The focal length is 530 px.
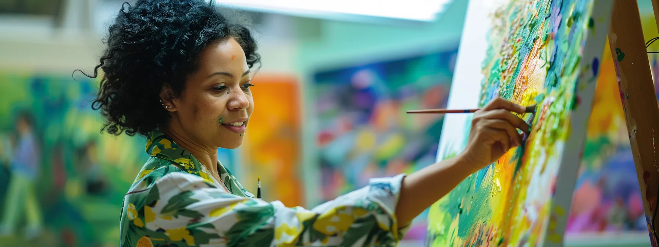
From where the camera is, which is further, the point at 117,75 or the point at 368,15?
the point at 368,15

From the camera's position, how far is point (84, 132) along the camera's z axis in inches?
185

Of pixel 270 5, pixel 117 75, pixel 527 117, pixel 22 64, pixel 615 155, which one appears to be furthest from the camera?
pixel 22 64

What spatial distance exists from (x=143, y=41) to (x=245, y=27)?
39cm

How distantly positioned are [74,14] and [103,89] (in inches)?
136

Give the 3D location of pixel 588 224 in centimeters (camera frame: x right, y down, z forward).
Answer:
(196, 76, 403)

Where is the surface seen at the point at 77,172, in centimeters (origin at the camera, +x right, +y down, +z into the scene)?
(-220, 43, 465)

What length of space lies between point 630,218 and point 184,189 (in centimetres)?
389

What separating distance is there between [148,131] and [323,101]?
389 cm

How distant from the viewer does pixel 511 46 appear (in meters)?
1.34

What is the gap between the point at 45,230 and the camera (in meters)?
4.59

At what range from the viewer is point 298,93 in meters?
5.41

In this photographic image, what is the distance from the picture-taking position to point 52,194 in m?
4.61

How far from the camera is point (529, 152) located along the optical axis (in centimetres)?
100

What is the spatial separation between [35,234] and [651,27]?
5.10m

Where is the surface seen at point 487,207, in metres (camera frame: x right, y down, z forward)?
(0.35, 0.19, 1.19)

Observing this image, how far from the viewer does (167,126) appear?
1.35m

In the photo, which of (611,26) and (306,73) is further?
(306,73)

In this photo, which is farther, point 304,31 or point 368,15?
point 304,31

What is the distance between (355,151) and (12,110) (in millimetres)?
3040

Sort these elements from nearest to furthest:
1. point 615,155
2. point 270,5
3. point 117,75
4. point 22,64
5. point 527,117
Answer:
1. point 527,117
2. point 117,75
3. point 270,5
4. point 615,155
5. point 22,64

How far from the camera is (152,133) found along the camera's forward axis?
1.33 metres

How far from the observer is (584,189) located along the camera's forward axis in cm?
395
